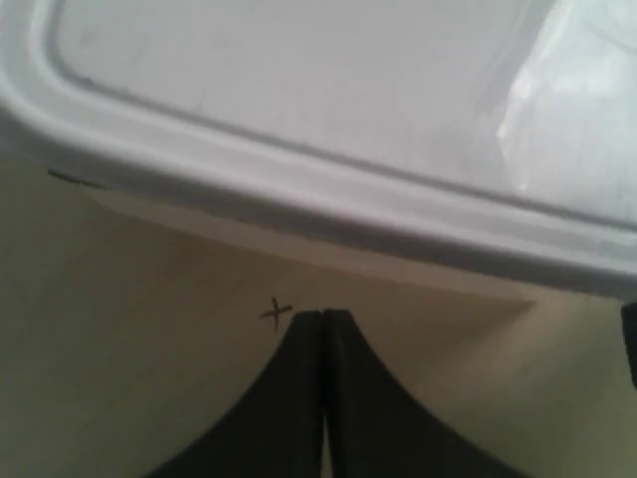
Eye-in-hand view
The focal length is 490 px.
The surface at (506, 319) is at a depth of 17.0 centimeters.
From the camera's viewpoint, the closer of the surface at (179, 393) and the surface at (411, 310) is the surface at (179, 393).
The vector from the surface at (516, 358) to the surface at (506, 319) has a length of 1.3 centimeters.
